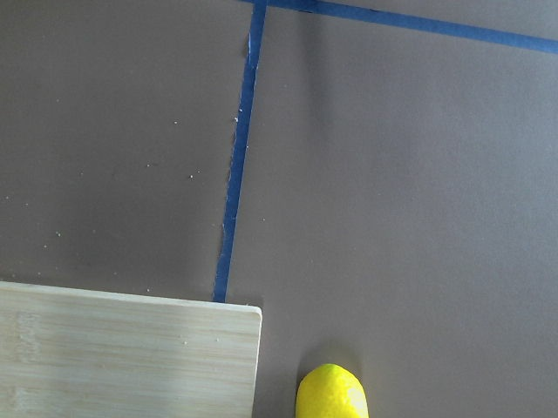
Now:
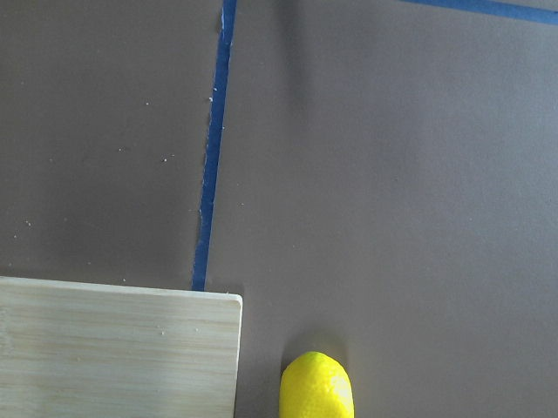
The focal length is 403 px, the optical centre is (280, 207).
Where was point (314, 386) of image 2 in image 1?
[331, 397]
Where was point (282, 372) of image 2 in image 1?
[299, 382]
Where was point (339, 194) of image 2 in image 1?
[357, 212]
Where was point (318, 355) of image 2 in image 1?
[335, 368]
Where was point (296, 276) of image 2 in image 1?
[313, 290]
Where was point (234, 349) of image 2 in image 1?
[253, 360]
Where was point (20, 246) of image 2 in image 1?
[50, 256]
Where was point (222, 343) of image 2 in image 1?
[242, 353]
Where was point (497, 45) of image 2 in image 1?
[510, 74]
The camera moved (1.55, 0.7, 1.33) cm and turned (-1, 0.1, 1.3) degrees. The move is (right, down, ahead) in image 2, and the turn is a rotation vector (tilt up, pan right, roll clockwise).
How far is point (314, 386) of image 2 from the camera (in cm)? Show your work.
Match in image 1: (331, 397)
Lens distortion: small
With the camera's turn undone = (331, 397) rotated by (1, -0.1, -1.3) degrees = (334, 387)
Disparity in x = 334 - 314 = 20 px
Pixels from centre = 334 - 280 = 54 px
Depth = (focal length * move right - pixels from centre * move ahead) / disparity = (403 * 1.55 - 54 * 1.33) / 20 = (624.65 - 71.82) / 20 = 552.83 / 20 = 27.6 cm
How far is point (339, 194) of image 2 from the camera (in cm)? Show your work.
Match in image 1: (357, 212)
Lens distortion: small
With the camera's turn undone = (357, 212) rotated by (1, -0.1, -1.3) degrees = (356, 203)
Disparity in x = 356 - 339 = 17 px
Pixels from centre = 356 - 280 = 76 px
Depth = (focal length * move right - pixels from centre * move ahead) / disparity = (403 * 1.55 - 76 * 1.33) / 17 = (624.65 - 101.08) / 17 = 523.57 / 17 = 30.8 cm
